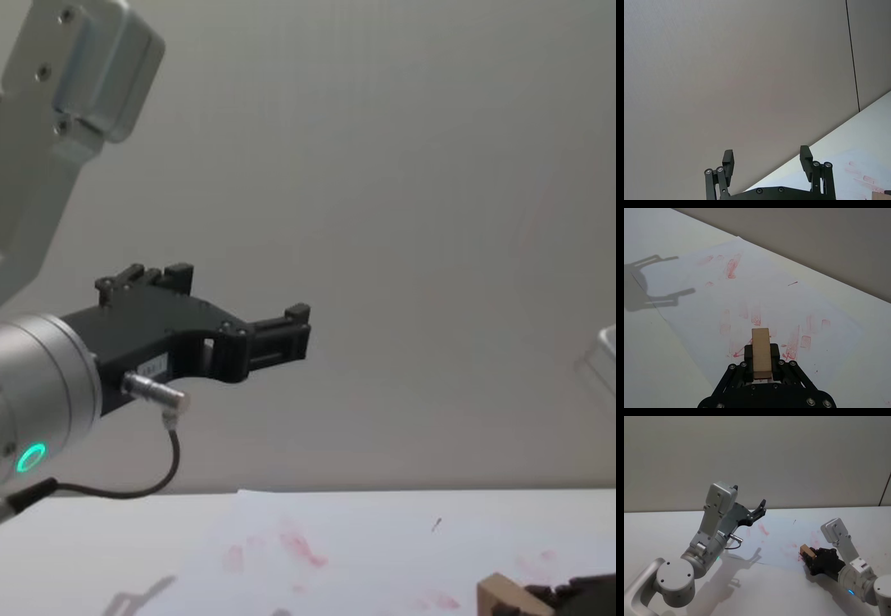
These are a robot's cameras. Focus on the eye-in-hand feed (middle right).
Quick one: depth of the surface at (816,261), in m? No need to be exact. It's about 0.33m away.
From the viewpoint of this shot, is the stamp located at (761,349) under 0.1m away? No
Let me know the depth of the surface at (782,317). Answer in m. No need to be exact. 0.24m, roughly.
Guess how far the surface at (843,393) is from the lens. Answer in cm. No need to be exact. Maybe 19cm.
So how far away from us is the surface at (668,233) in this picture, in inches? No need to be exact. Depth: 12in.
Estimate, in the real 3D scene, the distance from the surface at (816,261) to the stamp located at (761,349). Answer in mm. That's roughly 246mm.
